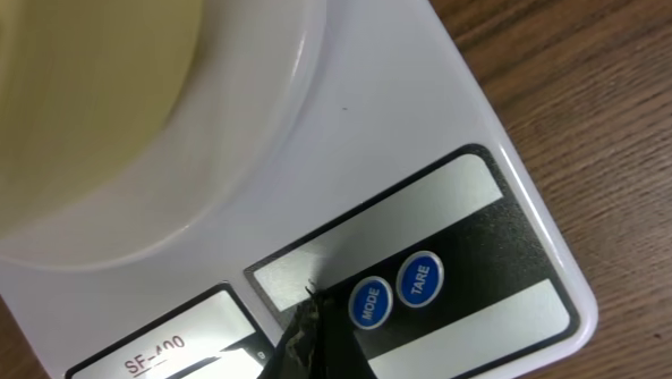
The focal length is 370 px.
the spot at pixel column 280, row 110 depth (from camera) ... 8 cm
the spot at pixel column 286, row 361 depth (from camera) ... 6 cm
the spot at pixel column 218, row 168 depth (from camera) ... 8 cm
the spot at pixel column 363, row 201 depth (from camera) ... 9 cm
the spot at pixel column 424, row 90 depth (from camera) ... 9 cm
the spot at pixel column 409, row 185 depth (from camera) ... 9 cm
